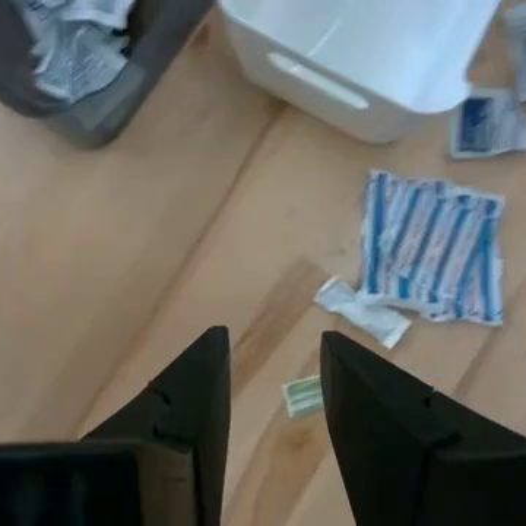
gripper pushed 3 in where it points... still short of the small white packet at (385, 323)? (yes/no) yes
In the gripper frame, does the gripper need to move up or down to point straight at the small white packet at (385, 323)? down
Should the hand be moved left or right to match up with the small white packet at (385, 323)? right
